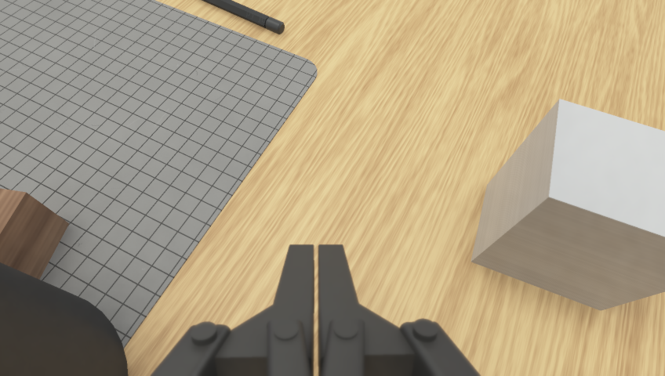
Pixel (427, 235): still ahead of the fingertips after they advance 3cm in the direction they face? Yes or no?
Yes.
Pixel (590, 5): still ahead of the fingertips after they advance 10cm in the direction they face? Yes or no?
Yes.
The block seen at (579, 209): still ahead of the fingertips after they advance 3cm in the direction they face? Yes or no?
No.
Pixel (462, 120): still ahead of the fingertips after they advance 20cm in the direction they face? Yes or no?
No.
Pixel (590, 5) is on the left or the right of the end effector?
Right.
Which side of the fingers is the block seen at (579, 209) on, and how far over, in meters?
Right by 0.080m.
